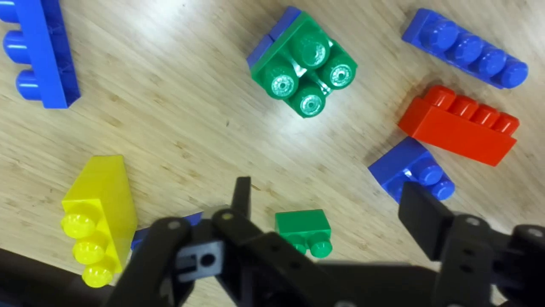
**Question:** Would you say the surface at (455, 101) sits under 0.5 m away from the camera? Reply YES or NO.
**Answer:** YES.

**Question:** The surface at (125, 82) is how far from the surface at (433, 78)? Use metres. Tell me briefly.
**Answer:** ~0.318 m

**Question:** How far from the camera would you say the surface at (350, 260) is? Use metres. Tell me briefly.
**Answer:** Around 0.486 m.

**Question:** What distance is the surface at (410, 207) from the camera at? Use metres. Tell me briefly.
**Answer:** Its depth is about 0.153 m.

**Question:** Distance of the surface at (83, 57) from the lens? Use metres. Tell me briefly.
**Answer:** That's 0.282 m.

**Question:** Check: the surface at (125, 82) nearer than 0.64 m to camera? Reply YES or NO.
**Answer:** YES.

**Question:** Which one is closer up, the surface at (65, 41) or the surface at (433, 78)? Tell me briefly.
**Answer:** Should be the surface at (65, 41).

